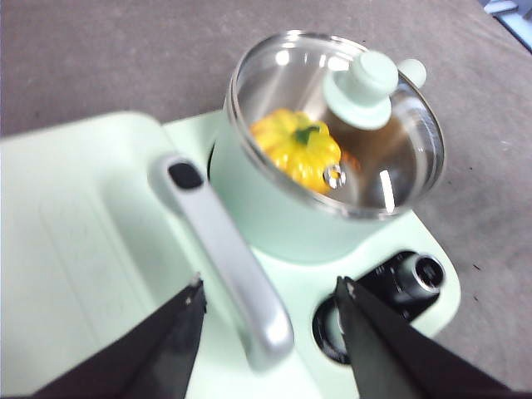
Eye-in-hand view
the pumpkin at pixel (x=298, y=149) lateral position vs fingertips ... right 19mm
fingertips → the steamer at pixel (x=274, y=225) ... 132mm
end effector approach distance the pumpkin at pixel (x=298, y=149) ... 172mm
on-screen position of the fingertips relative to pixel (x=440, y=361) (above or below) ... above
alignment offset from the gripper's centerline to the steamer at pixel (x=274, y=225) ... right 1mm, down 34mm
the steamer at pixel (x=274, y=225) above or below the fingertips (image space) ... above
